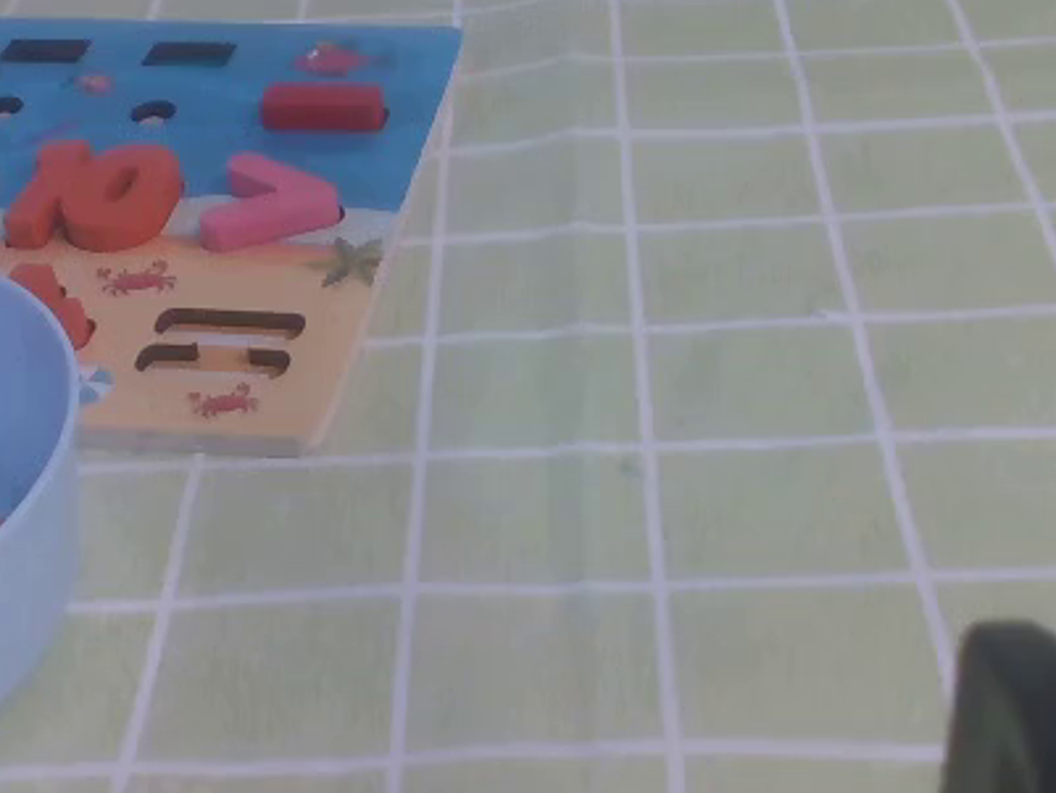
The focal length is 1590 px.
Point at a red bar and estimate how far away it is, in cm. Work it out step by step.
Location: (322, 104)
Opposite edges: (259, 108), (385, 108)
Size in the image = 385 − 259 = 126 px
Actual size ≈ 3.4 cm
Depth = focal length × actual size ÷ size in the image = 1590 × 3.4 ÷ 126 = 42.9 cm
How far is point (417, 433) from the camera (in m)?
0.340
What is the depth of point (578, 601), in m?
0.299
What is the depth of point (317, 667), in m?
0.294
